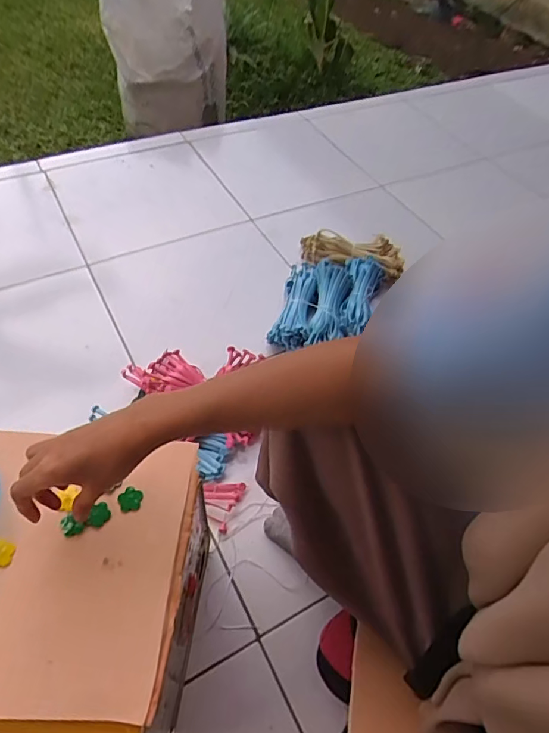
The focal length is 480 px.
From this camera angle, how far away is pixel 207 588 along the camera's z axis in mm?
644

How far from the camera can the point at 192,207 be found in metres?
1.201

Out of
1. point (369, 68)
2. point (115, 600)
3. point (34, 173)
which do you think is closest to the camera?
point (115, 600)

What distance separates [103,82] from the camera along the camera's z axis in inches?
79.64

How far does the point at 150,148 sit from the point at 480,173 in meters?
0.857

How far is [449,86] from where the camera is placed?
4.981 ft

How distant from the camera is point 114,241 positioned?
1.185 meters

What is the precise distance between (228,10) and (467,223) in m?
1.581

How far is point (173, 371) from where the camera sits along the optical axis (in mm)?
780

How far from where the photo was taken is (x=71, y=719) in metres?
0.360

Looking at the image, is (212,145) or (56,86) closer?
(212,145)

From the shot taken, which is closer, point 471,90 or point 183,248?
point 183,248

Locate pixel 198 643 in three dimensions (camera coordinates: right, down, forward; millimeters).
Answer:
(-96, 350, 604)

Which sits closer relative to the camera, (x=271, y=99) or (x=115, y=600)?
(x=115, y=600)

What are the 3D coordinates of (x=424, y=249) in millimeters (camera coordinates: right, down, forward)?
(417, -324, 1329)

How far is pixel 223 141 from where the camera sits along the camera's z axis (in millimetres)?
1349

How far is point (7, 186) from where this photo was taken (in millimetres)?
1083

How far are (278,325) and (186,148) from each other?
68.5 centimetres

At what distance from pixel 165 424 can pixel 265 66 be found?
2007 millimetres

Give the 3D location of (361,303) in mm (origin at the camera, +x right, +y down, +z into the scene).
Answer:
(163, -119, 896)

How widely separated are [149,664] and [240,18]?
244.9 centimetres

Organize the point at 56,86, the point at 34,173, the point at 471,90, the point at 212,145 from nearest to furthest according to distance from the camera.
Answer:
1. the point at 34,173
2. the point at 212,145
3. the point at 471,90
4. the point at 56,86

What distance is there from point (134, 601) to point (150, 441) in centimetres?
15.6
